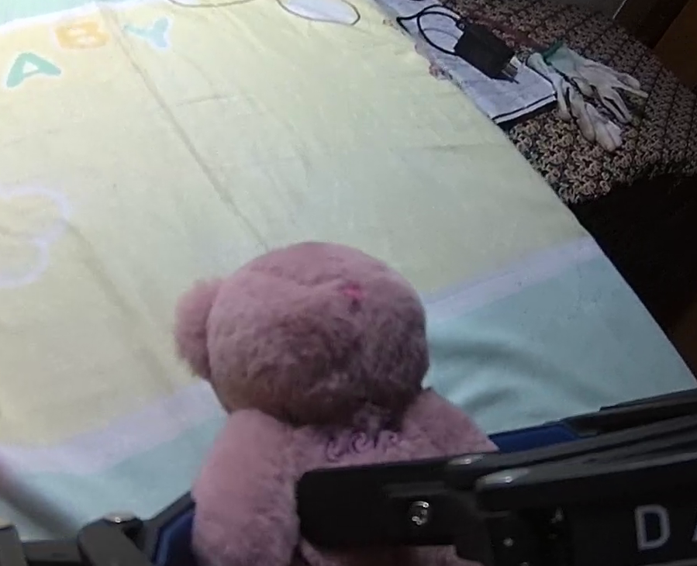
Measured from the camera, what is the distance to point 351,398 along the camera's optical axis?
134 millimetres

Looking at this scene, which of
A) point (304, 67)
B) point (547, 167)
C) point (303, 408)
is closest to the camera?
point (303, 408)

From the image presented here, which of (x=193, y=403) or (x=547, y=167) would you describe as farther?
(x=547, y=167)

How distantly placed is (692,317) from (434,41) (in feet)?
3.214

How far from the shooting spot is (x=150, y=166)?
284 mm

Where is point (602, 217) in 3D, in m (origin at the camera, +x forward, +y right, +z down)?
(0.678, 0.318, -0.089)

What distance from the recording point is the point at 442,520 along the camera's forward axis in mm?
99

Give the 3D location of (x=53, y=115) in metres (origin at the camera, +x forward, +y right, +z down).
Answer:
(0.289, -0.167, -0.099)

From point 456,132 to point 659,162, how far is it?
0.524 metres

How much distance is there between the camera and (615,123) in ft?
2.438

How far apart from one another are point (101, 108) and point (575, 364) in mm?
297

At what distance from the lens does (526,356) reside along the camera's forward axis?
27.6cm

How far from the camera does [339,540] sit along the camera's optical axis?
4.50 inches

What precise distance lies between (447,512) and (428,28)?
707mm

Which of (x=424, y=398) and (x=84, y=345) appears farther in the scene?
(x=84, y=345)

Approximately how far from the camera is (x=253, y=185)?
0.964 ft

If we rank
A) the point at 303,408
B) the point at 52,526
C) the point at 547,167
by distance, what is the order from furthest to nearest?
1. the point at 547,167
2. the point at 52,526
3. the point at 303,408

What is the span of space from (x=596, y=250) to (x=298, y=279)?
26.9cm

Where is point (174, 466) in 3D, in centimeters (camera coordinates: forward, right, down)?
(19.8, -6.5, 6.6)

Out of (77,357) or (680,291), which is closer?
(77,357)

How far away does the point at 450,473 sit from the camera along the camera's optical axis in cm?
10.1

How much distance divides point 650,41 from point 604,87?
578mm

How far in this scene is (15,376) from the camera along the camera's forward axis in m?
0.200
